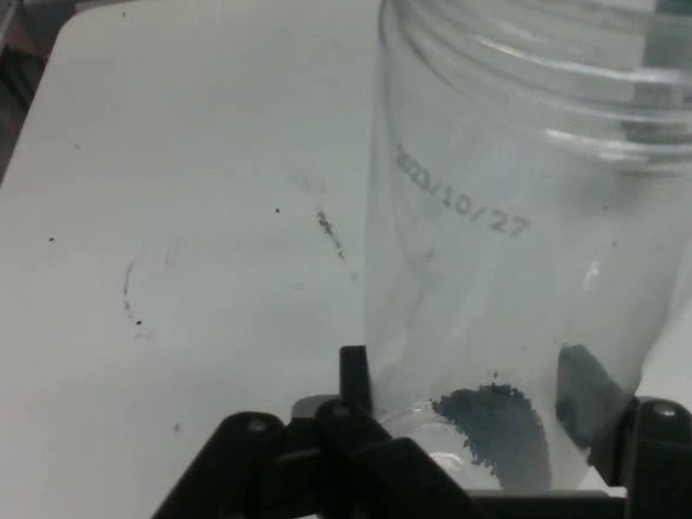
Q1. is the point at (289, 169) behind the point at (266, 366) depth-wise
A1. Yes

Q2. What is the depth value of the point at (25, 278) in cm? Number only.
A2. 41.4

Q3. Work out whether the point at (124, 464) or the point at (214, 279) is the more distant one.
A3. point at (214, 279)

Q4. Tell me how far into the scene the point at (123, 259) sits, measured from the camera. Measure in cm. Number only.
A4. 41.2

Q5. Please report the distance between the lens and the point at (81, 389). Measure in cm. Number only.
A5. 36.0

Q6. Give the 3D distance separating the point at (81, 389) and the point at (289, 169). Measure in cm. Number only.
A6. 17.6

